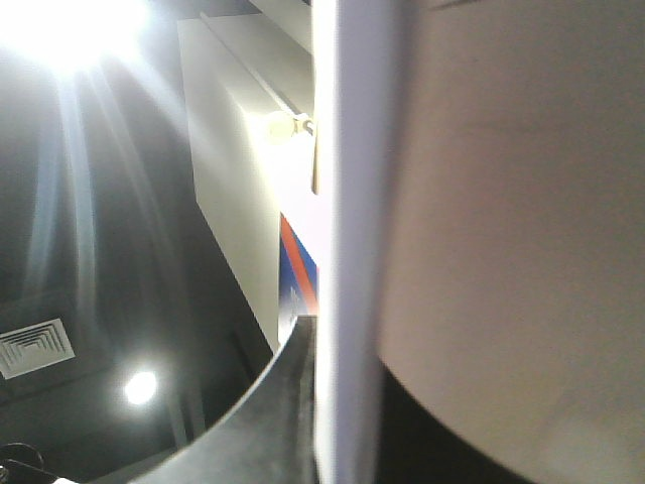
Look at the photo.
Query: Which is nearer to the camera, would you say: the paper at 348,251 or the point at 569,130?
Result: The paper at 348,251.
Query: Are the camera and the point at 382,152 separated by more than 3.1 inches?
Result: Yes.
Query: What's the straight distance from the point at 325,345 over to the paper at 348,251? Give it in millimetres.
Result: ~32 millimetres.
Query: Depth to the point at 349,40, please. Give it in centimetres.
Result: ~5.6 centimetres.
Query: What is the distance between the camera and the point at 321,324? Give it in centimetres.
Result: ~9.7 centimetres.
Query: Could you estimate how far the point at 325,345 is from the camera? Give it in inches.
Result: ~3.7 inches.
